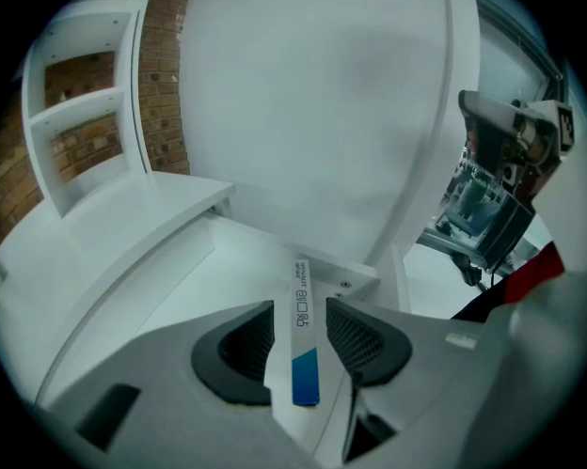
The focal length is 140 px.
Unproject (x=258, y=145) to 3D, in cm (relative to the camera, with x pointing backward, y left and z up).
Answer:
(-47.5, 13.3, 33.7)

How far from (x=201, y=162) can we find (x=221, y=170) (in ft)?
0.487

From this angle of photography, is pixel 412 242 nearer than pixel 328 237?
Yes

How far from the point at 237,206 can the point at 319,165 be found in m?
0.467

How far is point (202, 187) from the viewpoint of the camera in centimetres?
20.0

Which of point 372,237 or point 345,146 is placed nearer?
point 345,146

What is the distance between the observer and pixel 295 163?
0.472 meters

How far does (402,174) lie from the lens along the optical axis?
0.360 metres

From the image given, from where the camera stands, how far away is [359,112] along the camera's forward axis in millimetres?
305

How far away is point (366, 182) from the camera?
1.387 ft

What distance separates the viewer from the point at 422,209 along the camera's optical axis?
1.196ft

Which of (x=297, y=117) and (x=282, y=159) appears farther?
(x=282, y=159)

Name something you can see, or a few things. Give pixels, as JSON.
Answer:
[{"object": "drawer floor", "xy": [202, 290]}, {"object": "brick wall", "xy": [88, 145]}]

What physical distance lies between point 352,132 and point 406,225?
0.356m

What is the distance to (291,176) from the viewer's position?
50.9 centimetres

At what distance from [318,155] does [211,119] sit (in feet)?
1.621

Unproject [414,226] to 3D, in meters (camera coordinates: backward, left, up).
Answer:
(-0.408, -0.422, 0.030)

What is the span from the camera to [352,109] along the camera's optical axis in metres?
0.308
